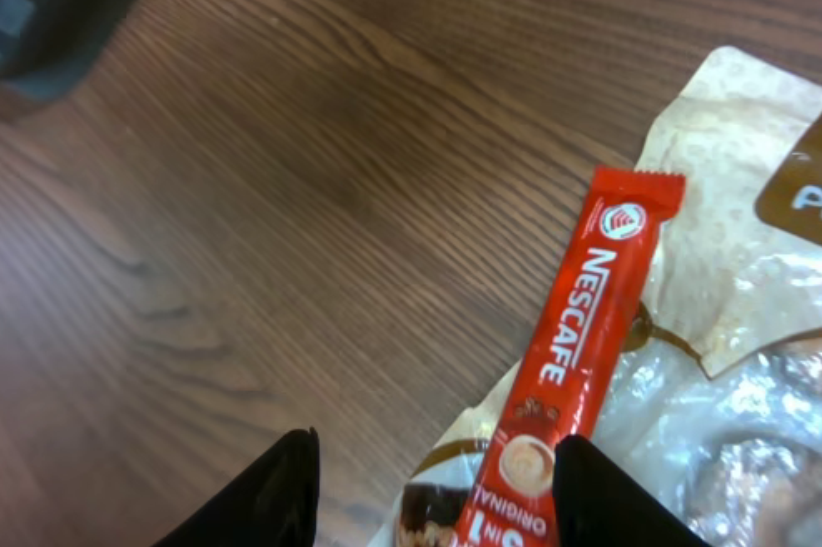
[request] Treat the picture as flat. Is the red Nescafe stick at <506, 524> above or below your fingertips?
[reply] below
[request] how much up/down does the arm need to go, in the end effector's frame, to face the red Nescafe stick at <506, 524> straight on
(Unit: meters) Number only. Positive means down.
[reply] +0.070
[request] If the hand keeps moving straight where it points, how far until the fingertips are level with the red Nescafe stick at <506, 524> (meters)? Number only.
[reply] 0.045
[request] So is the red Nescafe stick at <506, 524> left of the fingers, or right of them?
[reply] right
